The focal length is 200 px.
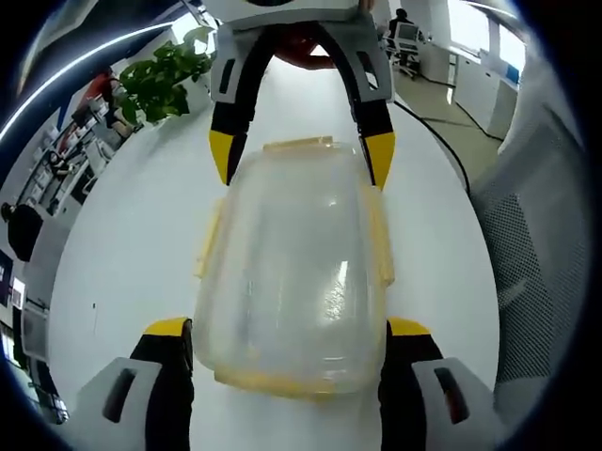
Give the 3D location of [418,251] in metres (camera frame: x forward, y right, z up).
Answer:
(0.165, 0.117, -0.022)

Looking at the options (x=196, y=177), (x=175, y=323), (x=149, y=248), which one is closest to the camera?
(x=175, y=323)

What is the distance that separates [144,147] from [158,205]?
454 millimetres

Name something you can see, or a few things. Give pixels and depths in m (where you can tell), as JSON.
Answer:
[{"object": "grey mesh chair", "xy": [540, 216]}, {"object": "potted plant", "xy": [164, 80]}, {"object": "black cable", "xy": [449, 147]}, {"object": "clear plastic food container", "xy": [291, 272]}, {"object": "white table", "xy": [133, 244], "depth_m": 0.261}]

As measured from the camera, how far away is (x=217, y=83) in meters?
0.107

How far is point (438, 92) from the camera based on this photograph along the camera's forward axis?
70.24 inches

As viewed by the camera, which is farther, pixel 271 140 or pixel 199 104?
pixel 199 104

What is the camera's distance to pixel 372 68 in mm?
87

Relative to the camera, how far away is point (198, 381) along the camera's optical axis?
13.9 centimetres

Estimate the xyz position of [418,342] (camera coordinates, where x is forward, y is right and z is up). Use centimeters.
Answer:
(7.0, 5.8, -5.5)

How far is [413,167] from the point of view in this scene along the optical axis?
217mm

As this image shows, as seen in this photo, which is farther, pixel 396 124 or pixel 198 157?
pixel 198 157

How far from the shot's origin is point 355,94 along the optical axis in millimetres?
101

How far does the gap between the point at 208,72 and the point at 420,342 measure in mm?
678

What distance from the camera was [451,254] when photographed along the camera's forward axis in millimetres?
153

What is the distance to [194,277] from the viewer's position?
7.93 inches

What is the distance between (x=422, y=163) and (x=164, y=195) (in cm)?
42.0

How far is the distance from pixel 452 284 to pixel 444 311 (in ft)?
0.092
